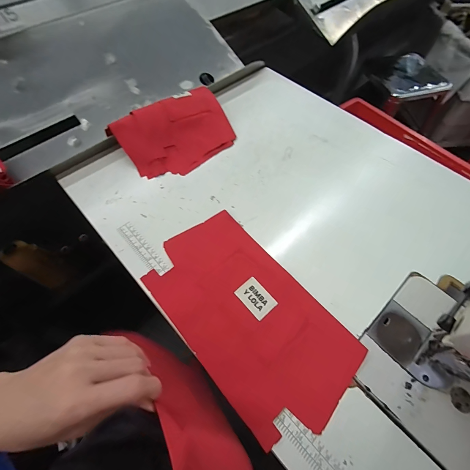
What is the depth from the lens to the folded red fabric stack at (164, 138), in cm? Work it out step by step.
Opposite edges: (129, 157), (222, 108)
Real size across the line of sight ≈ 18.7 cm
Size in pixels = √((222 − 129)² + (157 − 108)²) = 105 px
Focal length ≈ 260 px
Distance from the camera = focal length × real size / size in pixels = 260 × 18.7 / 105 = 46.3 cm
